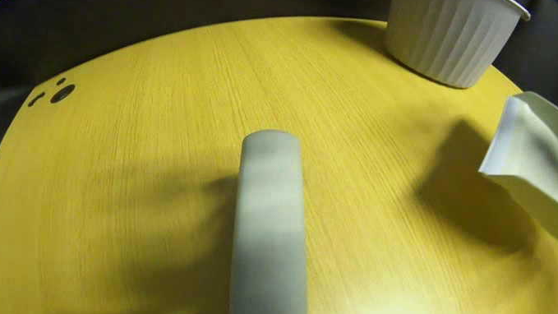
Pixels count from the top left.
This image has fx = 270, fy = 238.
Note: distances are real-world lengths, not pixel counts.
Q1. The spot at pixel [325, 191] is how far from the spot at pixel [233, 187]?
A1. 7.6 cm

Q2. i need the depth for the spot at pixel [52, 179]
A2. 21.8 cm

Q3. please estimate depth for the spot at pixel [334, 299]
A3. 15.9 cm

